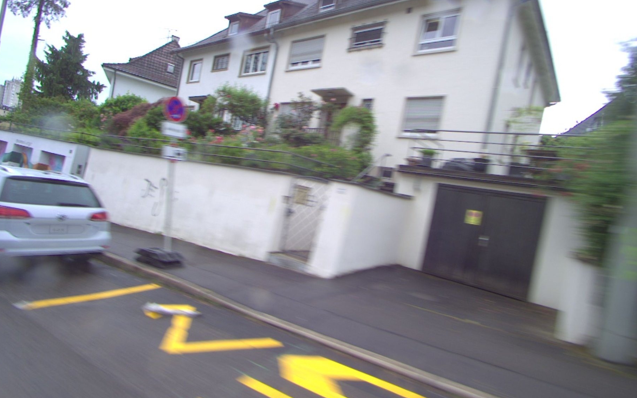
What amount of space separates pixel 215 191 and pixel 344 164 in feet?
11.2

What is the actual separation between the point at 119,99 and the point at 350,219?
21.5m

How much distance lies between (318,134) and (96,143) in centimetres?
853

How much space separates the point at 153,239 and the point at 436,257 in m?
6.85

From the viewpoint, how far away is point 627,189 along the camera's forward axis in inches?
168

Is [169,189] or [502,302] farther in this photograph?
[169,189]

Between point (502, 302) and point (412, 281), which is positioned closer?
point (502, 302)

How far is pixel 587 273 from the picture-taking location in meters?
4.67

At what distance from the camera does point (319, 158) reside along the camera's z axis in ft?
28.8

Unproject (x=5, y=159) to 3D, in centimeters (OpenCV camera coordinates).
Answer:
(-1603, -194, 1751)

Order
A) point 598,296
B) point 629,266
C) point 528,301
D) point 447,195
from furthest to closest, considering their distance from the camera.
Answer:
point 447,195
point 528,301
point 598,296
point 629,266

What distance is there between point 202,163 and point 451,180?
621cm

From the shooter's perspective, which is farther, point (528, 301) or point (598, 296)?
point (528, 301)

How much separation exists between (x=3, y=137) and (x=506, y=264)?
873 inches

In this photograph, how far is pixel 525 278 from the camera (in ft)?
23.3

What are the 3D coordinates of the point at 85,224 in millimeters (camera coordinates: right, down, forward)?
(-3457, 368, 5081)

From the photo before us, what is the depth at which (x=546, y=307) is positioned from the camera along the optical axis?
682 centimetres

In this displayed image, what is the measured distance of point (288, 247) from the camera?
7.96 metres

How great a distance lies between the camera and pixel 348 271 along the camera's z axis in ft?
22.6

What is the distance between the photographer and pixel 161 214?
9474 millimetres

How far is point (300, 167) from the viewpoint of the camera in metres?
8.23

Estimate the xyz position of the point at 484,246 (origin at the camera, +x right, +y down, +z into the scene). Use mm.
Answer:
(3625, 1008, 7635)

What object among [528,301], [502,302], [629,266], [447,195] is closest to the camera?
[629,266]
